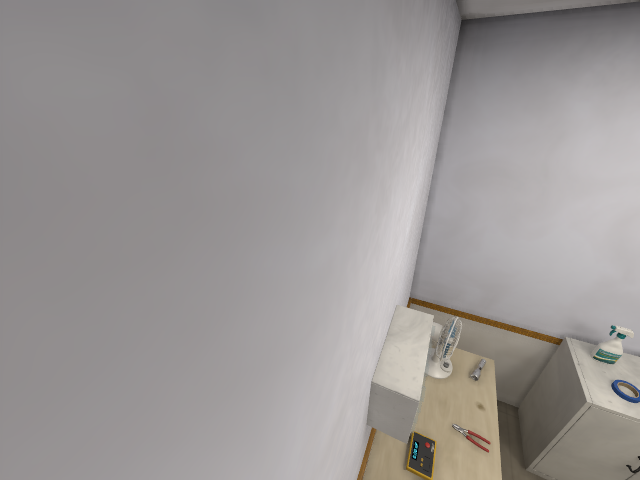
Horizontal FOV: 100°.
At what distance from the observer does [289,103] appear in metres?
0.18

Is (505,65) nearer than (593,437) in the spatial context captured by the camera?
Yes

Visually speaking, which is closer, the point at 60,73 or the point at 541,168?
the point at 60,73

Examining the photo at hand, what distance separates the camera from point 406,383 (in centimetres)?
91.8

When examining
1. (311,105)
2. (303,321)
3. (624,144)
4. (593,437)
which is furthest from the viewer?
(593,437)

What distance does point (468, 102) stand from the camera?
55.23 inches

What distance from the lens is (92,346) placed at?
9.7 centimetres

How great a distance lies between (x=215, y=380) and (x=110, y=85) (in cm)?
15.6

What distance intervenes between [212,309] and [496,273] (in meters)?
2.04

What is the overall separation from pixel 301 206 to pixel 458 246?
1838 millimetres

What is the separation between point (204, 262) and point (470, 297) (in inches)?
85.53

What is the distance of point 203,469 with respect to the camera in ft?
0.56

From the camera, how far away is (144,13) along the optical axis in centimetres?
9.1

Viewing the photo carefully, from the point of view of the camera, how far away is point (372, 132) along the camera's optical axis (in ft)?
1.16

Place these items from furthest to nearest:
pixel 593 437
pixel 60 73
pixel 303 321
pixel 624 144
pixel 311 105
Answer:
pixel 593 437 > pixel 624 144 > pixel 303 321 > pixel 311 105 > pixel 60 73

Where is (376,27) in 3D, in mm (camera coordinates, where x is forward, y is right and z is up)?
(289, 61, 228)

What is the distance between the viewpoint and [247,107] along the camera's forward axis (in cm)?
14.3

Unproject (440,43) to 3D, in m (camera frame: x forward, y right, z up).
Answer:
(0.775, 0.346, 0.564)

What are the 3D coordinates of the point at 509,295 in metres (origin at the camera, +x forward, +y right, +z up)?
(1.808, 1.269, -0.372)

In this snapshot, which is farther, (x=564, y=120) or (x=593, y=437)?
(x=593, y=437)

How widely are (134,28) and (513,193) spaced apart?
6.025 feet

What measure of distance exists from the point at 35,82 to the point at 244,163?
0.278ft

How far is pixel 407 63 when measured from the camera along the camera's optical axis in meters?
0.45
